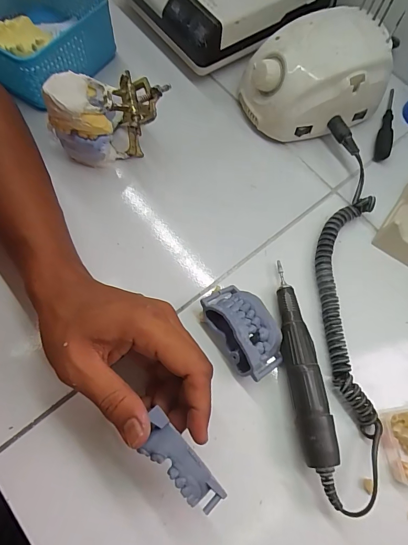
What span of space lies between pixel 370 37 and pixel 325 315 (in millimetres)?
274

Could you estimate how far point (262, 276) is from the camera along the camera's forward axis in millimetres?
339

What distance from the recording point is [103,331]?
0.233m

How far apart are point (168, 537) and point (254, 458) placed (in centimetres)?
8.5

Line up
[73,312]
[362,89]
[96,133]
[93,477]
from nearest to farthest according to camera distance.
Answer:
[73,312] < [93,477] < [96,133] < [362,89]

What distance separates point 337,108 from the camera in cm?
36.2

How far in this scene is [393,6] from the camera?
0.330 m

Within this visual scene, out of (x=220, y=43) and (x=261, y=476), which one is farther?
(x=220, y=43)

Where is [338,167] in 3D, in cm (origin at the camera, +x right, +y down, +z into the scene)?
(14.7, -11.4, 37.8)

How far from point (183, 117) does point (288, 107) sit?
0.148 m

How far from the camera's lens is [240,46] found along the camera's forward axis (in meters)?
0.392

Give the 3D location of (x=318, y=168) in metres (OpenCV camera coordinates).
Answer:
(0.126, -0.114, 0.381)

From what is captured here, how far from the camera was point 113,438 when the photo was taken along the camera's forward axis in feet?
0.922

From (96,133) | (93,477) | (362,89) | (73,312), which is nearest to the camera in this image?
(73,312)

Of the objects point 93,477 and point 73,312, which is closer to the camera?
point 73,312

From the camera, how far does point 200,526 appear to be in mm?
263

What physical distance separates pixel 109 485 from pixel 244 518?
0.107 m

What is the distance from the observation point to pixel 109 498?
0.267 m

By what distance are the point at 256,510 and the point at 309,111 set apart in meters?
0.362

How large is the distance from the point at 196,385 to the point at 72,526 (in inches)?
5.95

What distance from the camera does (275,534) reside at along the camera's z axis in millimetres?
262

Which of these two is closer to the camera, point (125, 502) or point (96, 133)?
point (125, 502)

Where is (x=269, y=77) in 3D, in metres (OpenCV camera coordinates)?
(0.063, -0.189, 0.337)
